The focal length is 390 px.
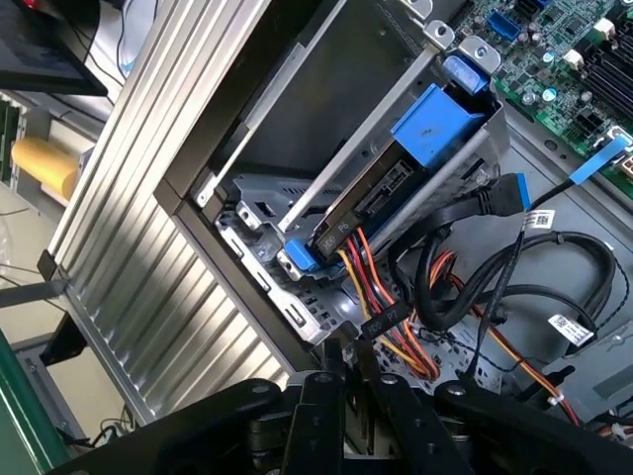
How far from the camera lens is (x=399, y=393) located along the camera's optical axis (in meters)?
0.105

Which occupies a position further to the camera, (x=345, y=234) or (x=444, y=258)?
(x=444, y=258)

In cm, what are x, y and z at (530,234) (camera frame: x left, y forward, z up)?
(-15.5, 28.3, 0.6)

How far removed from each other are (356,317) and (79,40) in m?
0.722

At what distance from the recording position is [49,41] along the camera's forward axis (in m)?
0.539

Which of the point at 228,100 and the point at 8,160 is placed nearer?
the point at 228,100

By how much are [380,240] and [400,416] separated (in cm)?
10.8

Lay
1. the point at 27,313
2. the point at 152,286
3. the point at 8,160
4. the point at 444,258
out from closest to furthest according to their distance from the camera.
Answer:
the point at 444,258, the point at 152,286, the point at 8,160, the point at 27,313

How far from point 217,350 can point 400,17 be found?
388 mm

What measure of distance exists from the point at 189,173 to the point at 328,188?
0.243ft

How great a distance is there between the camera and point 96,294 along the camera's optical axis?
1.802 ft

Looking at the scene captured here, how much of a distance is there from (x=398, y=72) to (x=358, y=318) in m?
0.194

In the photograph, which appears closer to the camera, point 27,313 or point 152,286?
point 152,286

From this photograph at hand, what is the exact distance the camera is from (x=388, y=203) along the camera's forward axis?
181 millimetres

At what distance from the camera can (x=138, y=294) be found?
0.504 metres

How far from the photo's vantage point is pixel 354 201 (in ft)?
0.604

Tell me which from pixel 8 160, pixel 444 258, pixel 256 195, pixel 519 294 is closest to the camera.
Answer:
pixel 256 195

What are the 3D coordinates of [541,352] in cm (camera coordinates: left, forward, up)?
(-16.8, 29.0, -8.3)

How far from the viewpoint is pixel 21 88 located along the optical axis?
1.506 feet

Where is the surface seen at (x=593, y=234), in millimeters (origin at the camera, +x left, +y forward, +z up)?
(-193, 269, 6)

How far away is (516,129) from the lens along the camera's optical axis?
11.03 inches

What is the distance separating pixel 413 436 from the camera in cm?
8.2

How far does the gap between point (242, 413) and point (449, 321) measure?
0.171 m
